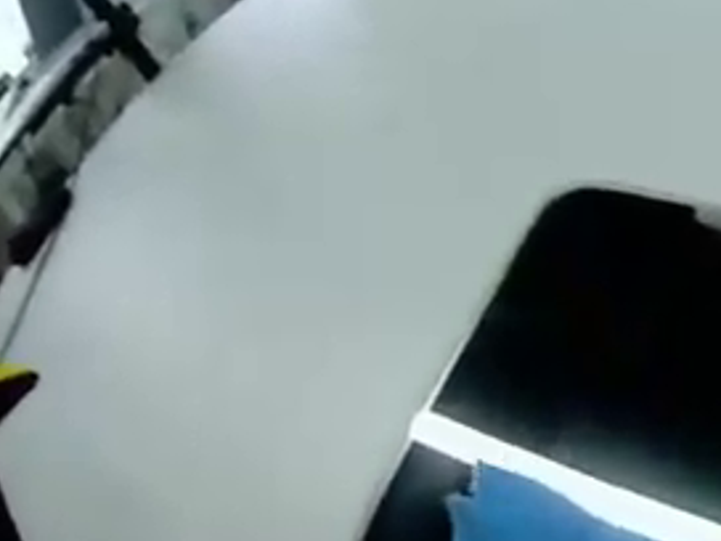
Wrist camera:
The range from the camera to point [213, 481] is 0.206 meters.
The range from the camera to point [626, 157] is 0.196 meters.
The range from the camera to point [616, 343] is 0.147 meters.
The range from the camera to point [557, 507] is 0.107 meters.
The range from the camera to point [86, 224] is 0.484 meters.
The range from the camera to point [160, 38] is 4.281 meters.
